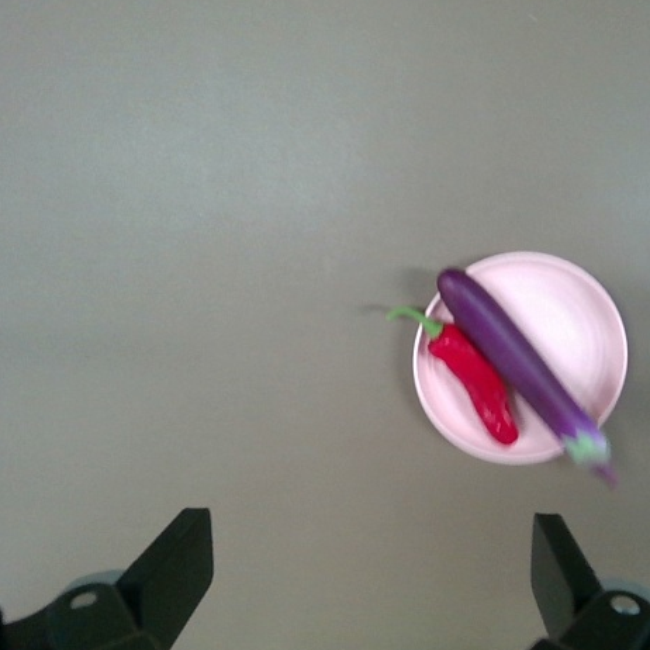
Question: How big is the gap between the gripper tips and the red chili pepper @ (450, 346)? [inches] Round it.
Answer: 13 inches

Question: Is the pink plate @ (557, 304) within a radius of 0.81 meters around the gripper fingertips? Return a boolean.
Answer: true

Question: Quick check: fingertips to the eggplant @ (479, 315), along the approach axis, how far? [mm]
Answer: 316 millimeters

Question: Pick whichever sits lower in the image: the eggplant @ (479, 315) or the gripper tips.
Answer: the gripper tips

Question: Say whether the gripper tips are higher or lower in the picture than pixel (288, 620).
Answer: higher

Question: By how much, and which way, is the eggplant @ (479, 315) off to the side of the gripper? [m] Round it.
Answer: right 0.07 meters

